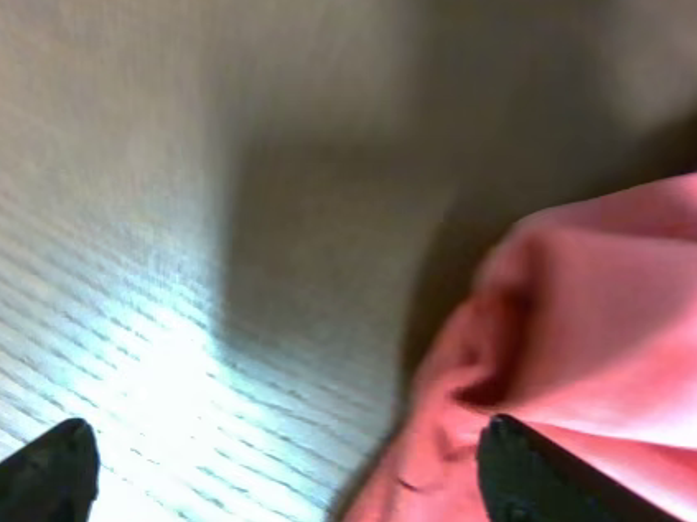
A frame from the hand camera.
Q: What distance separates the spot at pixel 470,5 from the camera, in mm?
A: roughly 153 mm
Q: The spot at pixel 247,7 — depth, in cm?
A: roughly 14.7 cm
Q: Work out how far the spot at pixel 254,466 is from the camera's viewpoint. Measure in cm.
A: roughly 16.1 cm
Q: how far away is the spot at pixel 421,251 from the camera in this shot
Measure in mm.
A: roughly 159 mm
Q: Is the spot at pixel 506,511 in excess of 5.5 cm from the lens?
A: yes
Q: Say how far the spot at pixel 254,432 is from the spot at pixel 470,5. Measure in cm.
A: roughly 13.8 cm
